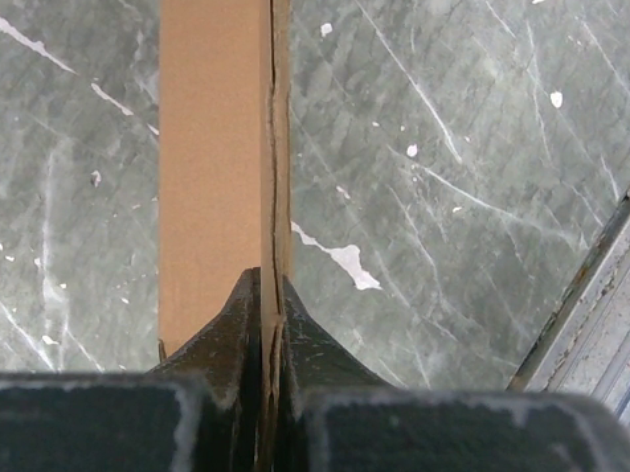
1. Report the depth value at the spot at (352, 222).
The depth is 32.3 cm.
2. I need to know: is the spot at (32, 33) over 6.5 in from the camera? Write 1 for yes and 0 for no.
1
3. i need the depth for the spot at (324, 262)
Its depth is about 31.9 cm.
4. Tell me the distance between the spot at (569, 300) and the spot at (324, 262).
My estimate is 16.3 cm.
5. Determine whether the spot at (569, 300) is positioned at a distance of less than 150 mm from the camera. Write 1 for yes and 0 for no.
0
